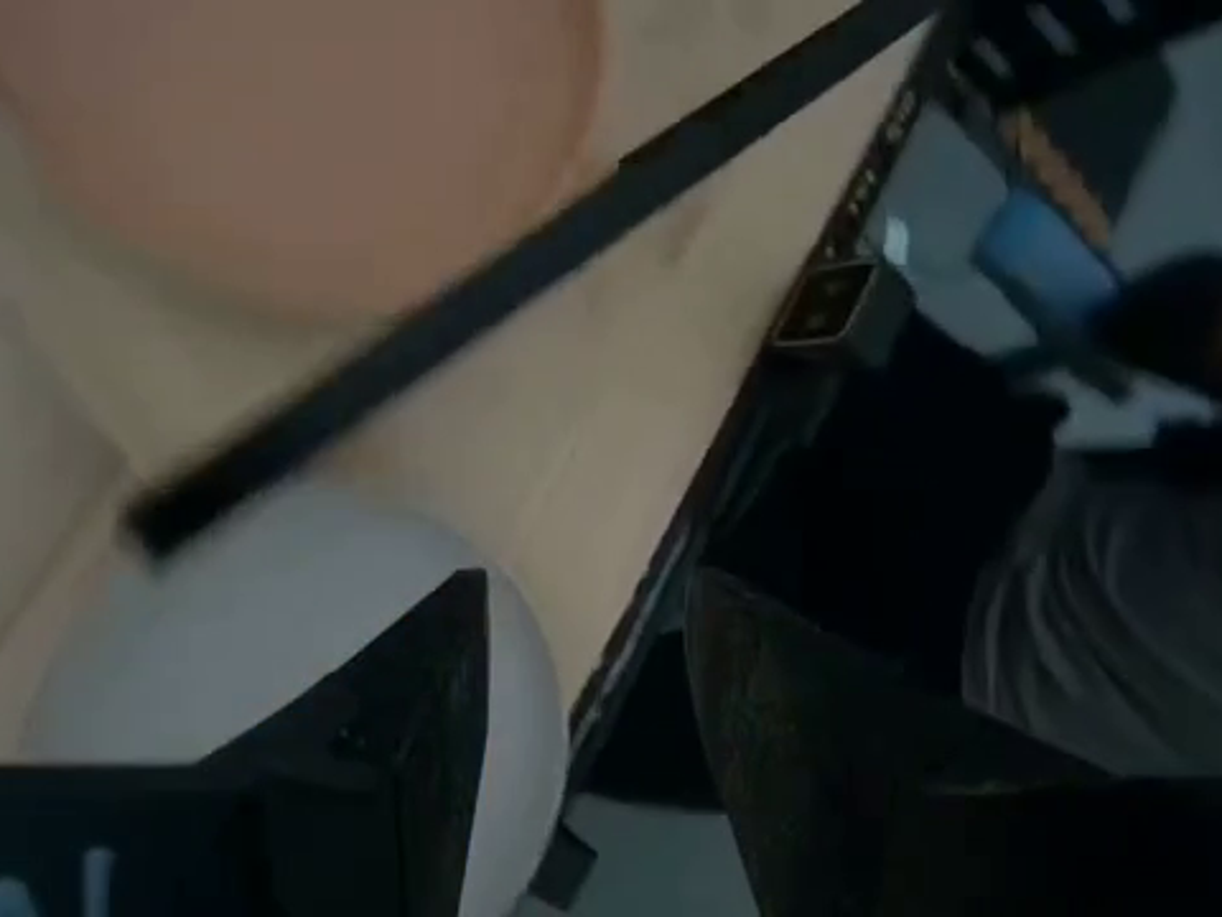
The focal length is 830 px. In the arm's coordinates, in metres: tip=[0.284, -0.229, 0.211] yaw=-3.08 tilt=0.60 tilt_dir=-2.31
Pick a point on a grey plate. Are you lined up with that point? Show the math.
Grey plate: pixel (266, 676)
Going straight down, the gripper lands at: (295, 544)
Offset right in the image ≈ -0.010 m
Offset up in the image ≈ -0.047 m
Image right, in the arm's axes = (cos(yaw), sin(yaw)) = (cos(-3.08), sin(-3.08)) = (-0.998, -0.062)
Image up, in the arm's axes = (-sin(yaw), cos(yaw)) = (0.062, -0.998)
Move = offset right × image right + offset up × image up = -0.010 × (-0.998, -0.062) + (-0.047) × (0.062, -0.998) = (0.007, 0.048) m
Goal = tip + move = (0.284, -0.229) + (0.007, 0.048) = (0.291, -0.181) m
Length of the move = √(0.007² + 0.048²) = 0.049 m
Lined up (within 0.02 m)? 0.049 ≥ 0.02, so no
